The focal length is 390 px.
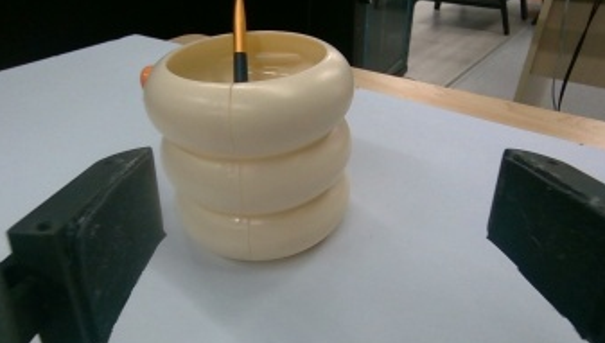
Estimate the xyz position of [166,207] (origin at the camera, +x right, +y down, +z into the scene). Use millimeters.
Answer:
(-88, 23, 253)

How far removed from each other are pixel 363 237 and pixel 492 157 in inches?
5.17

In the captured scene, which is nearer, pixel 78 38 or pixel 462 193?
pixel 462 193

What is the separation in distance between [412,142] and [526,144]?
0.086 m

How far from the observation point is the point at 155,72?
0.604 feet

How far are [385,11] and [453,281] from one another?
5.546 feet

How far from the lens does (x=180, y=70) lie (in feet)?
0.665

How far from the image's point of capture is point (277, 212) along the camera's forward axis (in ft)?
0.629

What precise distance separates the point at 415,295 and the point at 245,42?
0.160m

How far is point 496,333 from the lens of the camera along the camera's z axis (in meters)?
0.168

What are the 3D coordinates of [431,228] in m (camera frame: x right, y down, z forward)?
(0.075, 0.034, 0.227)

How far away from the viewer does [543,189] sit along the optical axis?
8.0cm

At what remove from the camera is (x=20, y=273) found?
0.202ft

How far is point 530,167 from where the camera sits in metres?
0.084

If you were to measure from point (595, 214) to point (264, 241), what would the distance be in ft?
0.489

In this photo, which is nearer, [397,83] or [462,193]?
[462,193]

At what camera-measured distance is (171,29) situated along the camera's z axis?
4.510 feet

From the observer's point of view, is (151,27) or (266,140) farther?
(151,27)

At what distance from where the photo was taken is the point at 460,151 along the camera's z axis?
29.5 cm

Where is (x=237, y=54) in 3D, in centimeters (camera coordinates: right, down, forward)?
(-3.5, -6.3, 21.3)

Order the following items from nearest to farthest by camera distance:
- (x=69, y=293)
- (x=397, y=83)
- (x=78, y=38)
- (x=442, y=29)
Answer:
(x=69, y=293) < (x=397, y=83) < (x=78, y=38) < (x=442, y=29)

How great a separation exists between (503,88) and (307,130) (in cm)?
215.8

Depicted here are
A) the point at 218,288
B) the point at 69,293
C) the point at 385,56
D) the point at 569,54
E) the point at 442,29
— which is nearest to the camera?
the point at 69,293
